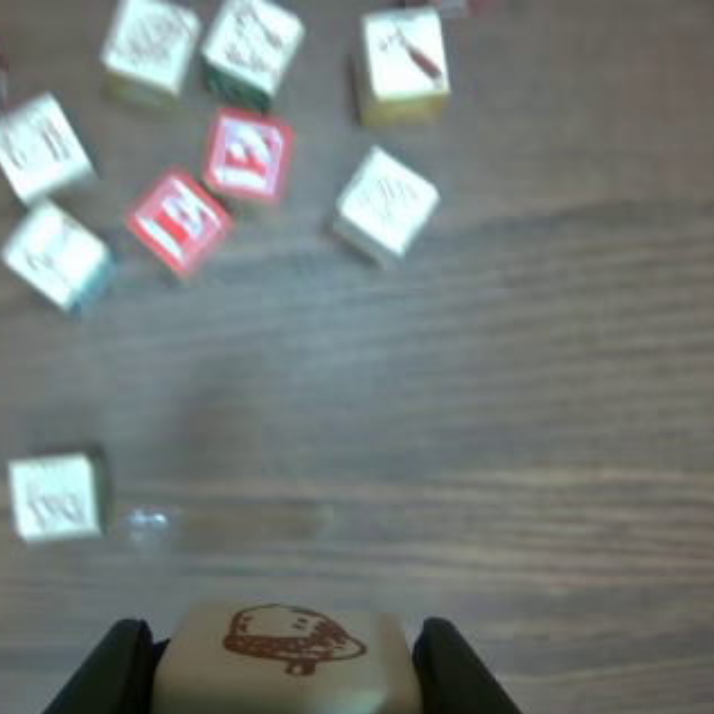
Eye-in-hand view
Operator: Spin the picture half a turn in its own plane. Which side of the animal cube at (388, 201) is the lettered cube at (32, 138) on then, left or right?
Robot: right
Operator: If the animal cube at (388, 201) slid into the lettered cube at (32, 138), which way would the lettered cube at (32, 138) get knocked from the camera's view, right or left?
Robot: left
